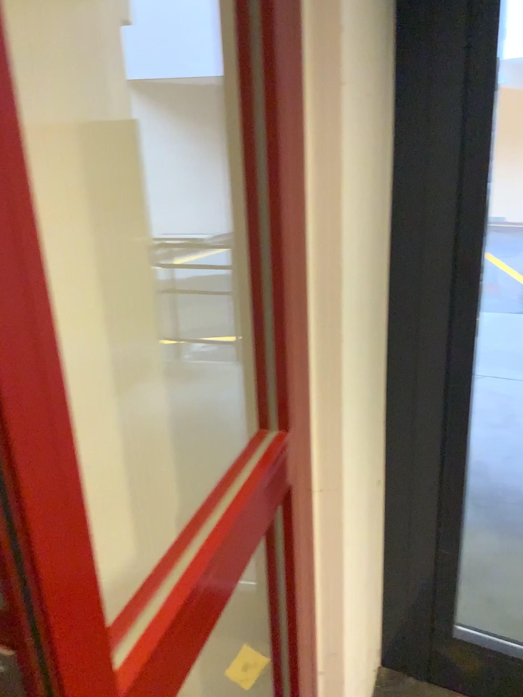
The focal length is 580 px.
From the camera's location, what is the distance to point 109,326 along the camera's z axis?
4.12 feet

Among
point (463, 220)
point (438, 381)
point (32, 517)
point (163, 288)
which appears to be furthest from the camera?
point (438, 381)

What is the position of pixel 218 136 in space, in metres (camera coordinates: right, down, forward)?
(-0.07, -0.34, 0.95)

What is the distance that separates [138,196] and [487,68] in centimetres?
76

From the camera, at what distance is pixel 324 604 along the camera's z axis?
45.7 inches

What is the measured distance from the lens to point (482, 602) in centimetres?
201

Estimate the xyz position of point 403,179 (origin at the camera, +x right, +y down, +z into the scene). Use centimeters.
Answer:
(32, -36, 130)

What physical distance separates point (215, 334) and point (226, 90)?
16.4 inches

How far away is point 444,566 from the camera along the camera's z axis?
155 centimetres

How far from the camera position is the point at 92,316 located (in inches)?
49.7

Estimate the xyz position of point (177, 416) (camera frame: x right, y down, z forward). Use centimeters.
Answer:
(-17, 15, 115)

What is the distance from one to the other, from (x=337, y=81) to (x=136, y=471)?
949 mm

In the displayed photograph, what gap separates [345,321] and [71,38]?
2.40 ft

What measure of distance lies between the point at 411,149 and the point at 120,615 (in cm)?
109

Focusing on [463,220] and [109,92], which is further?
[463,220]

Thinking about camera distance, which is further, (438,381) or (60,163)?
(438,381)

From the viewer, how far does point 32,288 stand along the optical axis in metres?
0.35

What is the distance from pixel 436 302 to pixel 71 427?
88 cm

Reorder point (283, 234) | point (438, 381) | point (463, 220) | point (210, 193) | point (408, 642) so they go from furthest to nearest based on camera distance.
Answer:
point (408, 642)
point (438, 381)
point (463, 220)
point (210, 193)
point (283, 234)

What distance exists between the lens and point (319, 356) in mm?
1006

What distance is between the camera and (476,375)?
322 centimetres

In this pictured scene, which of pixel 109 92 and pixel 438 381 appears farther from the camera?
pixel 438 381

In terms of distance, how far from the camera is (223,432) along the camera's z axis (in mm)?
1135
